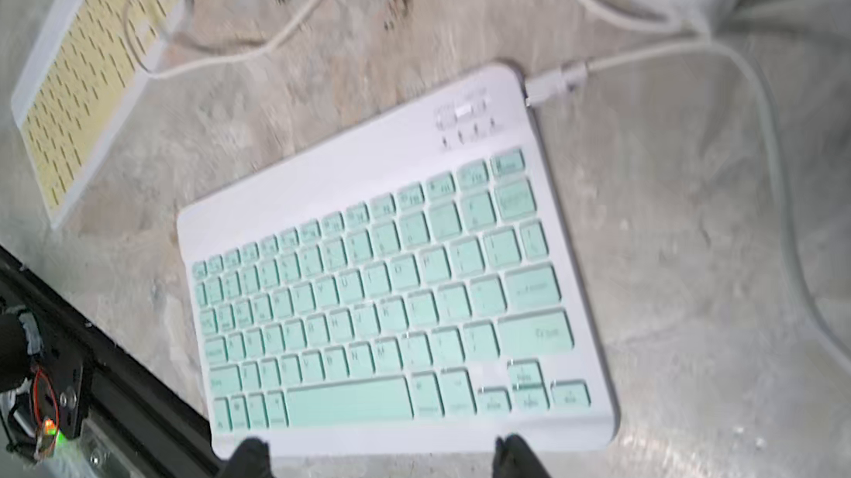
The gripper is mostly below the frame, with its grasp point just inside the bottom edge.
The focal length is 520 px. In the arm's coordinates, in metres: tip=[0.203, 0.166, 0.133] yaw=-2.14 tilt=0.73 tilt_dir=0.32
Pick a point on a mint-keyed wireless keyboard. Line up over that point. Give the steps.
Mint-keyed wireless keyboard: at (396, 330)
Going straight down, the gripper lands at: (574, 298)
Error right in the picture ≈ -0.080 m
Error up in the picture ≈ -0.027 m
Picture right, in the arm's axes = (cos(yaw), sin(yaw)) = (cos(-2.14), sin(-2.14)) = (-0.539, -0.842)
Picture up, in the arm's axes = (-sin(yaw), cos(yaw)) = (0.842, -0.539)
Move = error right · picture right + error up · picture up = -0.080 · (-0.539, -0.842) + (-0.027) · (0.842, -0.539) = (0.020, 0.082) m
New position = tip + move = (0.203, 0.166) + (0.020, 0.082) = (0.223, 0.248) m
Length of the move = √(0.020² + 0.082²) = 0.084 m
Already lined up (within 0.02 m)? 0.084 ≥ 0.02, so no
